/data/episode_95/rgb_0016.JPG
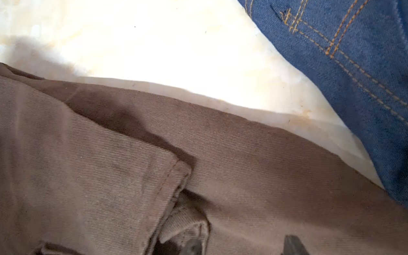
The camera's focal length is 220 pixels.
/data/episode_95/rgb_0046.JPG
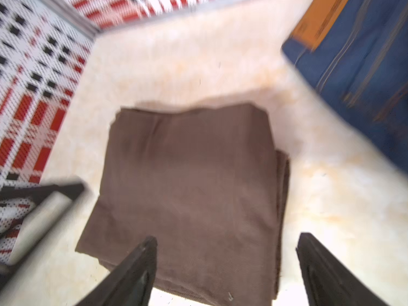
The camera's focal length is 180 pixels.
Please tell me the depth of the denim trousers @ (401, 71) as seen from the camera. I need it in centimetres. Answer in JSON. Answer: {"estimate_cm": 14.9}
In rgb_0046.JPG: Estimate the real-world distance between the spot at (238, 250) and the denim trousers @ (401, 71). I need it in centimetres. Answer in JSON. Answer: {"estimate_cm": 23.4}
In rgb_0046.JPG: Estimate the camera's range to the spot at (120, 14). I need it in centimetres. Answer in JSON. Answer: {"estimate_cm": 54.9}
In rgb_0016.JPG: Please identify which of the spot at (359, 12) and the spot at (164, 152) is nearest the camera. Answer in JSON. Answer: {"estimate": "spot at (359, 12)"}
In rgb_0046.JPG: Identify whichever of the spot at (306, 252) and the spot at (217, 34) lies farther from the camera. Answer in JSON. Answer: {"estimate": "spot at (217, 34)"}
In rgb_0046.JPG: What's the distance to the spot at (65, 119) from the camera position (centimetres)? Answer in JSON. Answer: {"estimate_cm": 56.9}
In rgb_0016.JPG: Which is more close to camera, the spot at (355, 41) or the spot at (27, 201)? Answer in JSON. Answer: {"estimate": "spot at (355, 41)"}
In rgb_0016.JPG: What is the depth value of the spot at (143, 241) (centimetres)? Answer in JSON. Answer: {"estimate_cm": 17.0}
